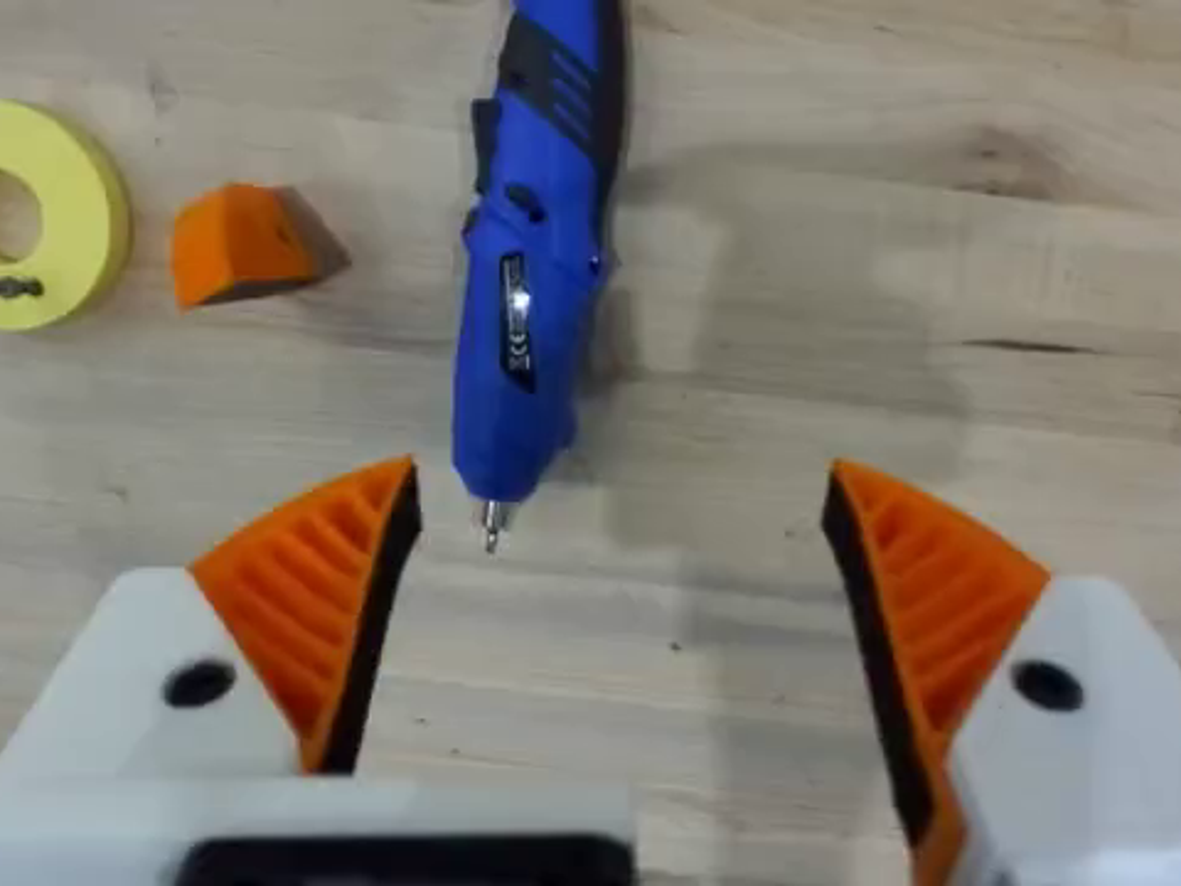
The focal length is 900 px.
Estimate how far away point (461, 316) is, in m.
0.371
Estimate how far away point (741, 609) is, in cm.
39.7
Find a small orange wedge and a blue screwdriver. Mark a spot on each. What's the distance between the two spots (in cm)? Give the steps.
Small orange wedge: pixel (244, 247), depth ≈ 30.0 cm
Blue screwdriver: pixel (535, 271), depth ≈ 32.7 cm
Gap in the image plane ≈ 9.5 cm
Depth gap = 32.7 - 30.0 = 2.7 cm
Straight-line distance = √(gap in the image plane² + depth gap²) = √(9.5² + 2.7²) = 9.9 cm
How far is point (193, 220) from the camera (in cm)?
30.2
